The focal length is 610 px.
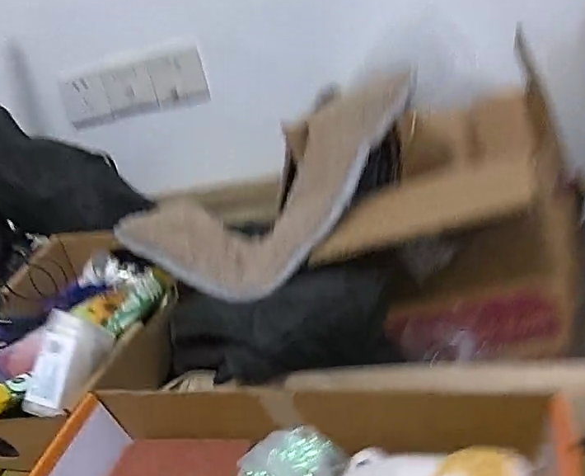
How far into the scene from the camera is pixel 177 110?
95.5 cm

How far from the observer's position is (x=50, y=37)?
935 millimetres

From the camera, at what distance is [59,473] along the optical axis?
0.368 metres

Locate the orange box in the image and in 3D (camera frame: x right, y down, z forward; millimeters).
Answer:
[569, 459], at (149, 111, 286)

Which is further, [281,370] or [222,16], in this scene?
[222,16]

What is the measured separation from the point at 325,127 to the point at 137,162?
0.473m

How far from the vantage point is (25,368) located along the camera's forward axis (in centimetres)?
47.6

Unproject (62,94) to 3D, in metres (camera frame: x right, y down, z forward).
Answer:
(-0.383, -0.256, 0.976)

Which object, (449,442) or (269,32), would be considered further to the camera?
(269,32)

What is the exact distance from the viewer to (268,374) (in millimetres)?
455

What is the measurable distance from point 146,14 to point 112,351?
2.013 ft

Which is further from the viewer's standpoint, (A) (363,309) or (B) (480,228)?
(B) (480,228)

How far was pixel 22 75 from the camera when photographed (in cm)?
97.4

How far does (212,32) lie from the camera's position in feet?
2.907

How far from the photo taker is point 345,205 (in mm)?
537

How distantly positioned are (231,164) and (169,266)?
432 mm

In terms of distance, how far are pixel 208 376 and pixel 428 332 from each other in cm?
19.8

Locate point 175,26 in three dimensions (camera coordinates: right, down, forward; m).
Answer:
(-0.171, -0.328, 0.891)
